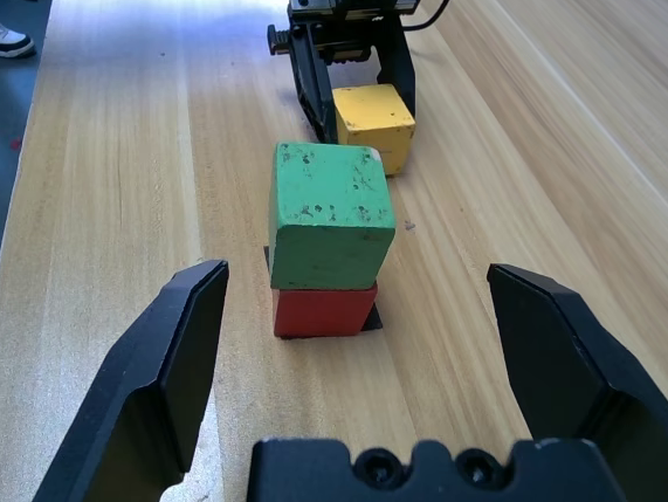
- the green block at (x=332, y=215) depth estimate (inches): 6.0
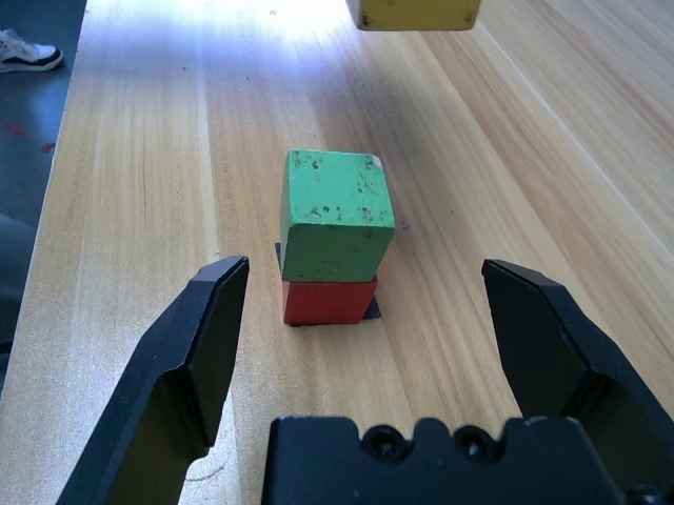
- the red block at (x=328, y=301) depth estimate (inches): 7.7
